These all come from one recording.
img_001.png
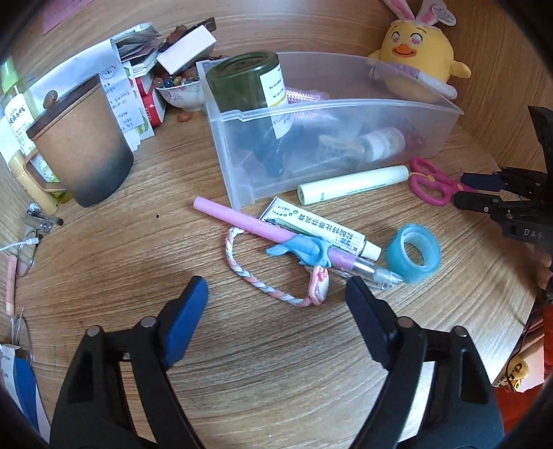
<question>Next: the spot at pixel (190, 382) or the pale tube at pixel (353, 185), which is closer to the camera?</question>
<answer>spot at pixel (190, 382)</answer>
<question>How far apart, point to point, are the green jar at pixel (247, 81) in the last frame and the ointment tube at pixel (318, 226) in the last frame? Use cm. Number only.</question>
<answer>9.4</answer>
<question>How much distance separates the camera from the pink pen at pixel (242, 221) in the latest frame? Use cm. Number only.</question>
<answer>13.8</answer>
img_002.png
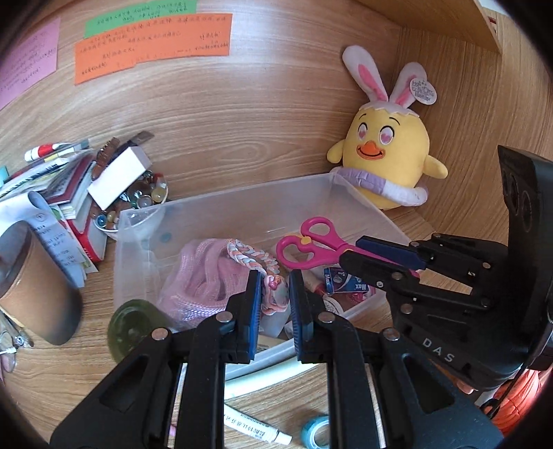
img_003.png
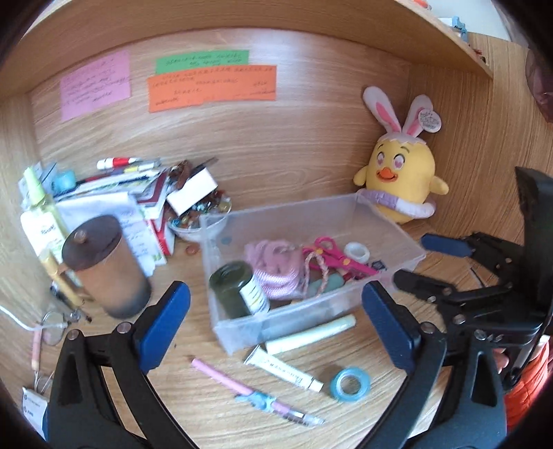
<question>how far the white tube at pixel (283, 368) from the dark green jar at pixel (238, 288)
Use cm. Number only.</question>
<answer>10.0</answer>
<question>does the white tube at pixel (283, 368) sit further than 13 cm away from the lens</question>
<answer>Yes</answer>
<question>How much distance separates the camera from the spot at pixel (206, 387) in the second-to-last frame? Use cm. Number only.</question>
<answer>4.4</answer>
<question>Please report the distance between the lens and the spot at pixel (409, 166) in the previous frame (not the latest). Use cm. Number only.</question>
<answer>25.3</answer>
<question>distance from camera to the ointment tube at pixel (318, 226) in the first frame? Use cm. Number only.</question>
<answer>13.2</answer>
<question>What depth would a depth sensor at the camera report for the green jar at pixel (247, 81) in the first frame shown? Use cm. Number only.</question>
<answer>8.8</answer>
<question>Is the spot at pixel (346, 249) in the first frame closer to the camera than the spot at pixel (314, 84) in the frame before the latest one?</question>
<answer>Yes</answer>
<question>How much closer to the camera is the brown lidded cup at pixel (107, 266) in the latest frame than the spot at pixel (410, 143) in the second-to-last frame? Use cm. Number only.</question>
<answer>7.7</answer>
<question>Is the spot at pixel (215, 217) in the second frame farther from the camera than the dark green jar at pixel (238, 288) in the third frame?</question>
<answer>Yes</answer>
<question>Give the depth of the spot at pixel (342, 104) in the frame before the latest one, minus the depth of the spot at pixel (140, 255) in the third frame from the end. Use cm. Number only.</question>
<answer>18.6</answer>
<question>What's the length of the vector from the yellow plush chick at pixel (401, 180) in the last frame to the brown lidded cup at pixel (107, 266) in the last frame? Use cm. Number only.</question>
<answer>44.2</answer>
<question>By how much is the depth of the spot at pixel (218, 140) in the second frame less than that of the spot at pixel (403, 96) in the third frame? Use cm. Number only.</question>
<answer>7.8</answer>
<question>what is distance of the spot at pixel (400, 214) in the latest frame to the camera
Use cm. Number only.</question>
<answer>33.7</answer>
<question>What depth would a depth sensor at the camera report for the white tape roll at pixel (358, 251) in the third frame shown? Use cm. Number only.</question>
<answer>29.4</answer>
